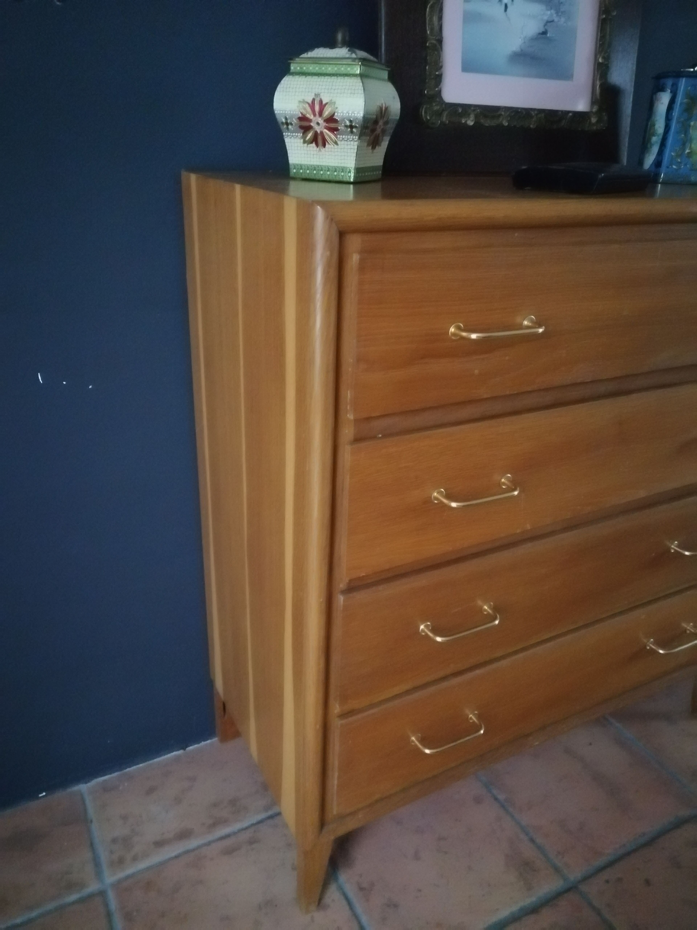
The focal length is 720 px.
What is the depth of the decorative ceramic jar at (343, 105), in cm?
95.1
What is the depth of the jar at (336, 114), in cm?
95.1
